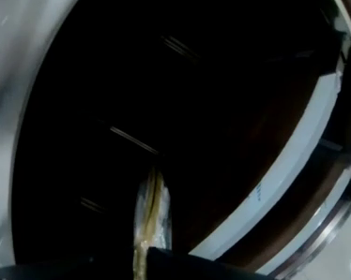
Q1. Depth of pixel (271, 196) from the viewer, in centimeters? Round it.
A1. approx. 16 cm

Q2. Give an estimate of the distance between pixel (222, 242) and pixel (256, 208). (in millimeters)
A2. approx. 62 mm

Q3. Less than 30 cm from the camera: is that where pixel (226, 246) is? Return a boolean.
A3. true

